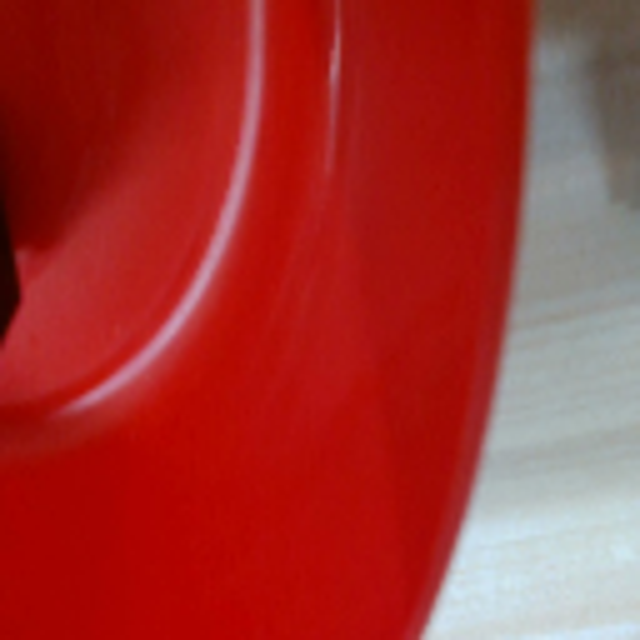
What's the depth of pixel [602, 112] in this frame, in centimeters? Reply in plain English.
From the lens, pixel [602, 112] is about 7.3 centimeters away.

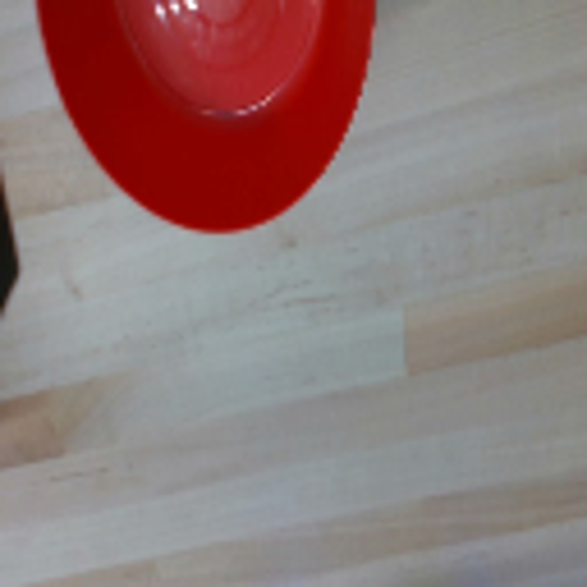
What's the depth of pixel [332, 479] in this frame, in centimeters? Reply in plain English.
From the lens, pixel [332, 479] is about 34.1 centimeters away.

